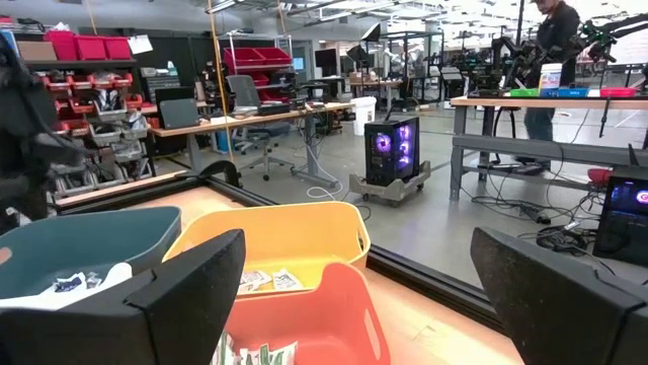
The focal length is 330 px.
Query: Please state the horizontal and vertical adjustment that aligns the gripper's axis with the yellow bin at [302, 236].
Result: 41 mm left, 167 mm down
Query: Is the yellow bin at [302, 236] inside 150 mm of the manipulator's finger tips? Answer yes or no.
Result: No
